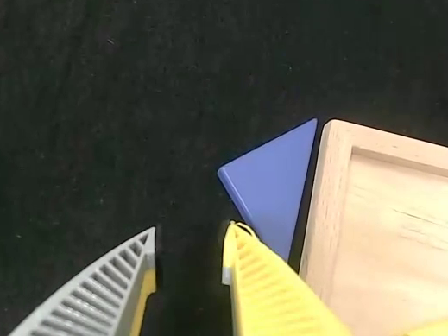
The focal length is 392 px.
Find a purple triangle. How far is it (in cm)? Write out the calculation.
Location: (270, 185)
Endpoints: (217, 171), (303, 190)
Span in the image = sqrt((303 - 217)^2 + (190 - 171)^2) = 88 px
True span ≈ 3.5 cm
Distance from the camera = focal length * true span / span in the image = 392 * 3.5 / 88 = 15.6 cm
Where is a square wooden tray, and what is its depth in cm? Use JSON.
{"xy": [378, 228], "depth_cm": 16.1}
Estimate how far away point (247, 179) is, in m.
0.154
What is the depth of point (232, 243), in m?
0.130
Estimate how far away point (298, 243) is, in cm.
15.7
